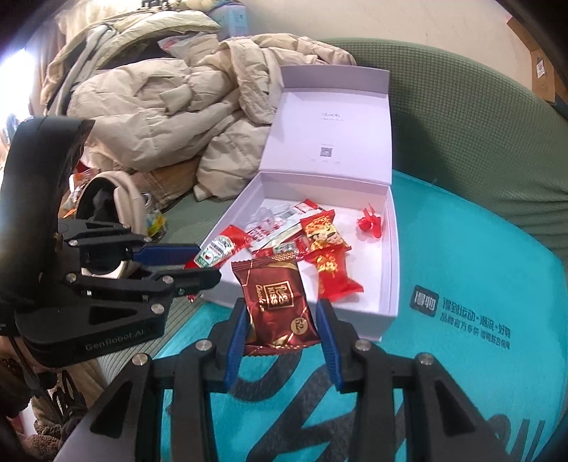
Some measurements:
Input: Distance of the chocolate packet seen at (279,305) from the lens?
Output: 98 mm
Input: Need to know the nearer one: the spot at (263,128) or the spot at (323,251).
Output: the spot at (323,251)
Input: How far does the chocolate packet seen at (279,305) sit from the spot at (263,128)?
Output: 387 mm
Input: I want to know how far the spot at (415,283) is from the camera.
Output: 250 mm
Input: The spot at (250,105) vs the spot at (339,265), which is nearer the lens?
Output: the spot at (339,265)
Input: From this vantage point, how far off is the spot at (112,161)?
Output: 429 mm
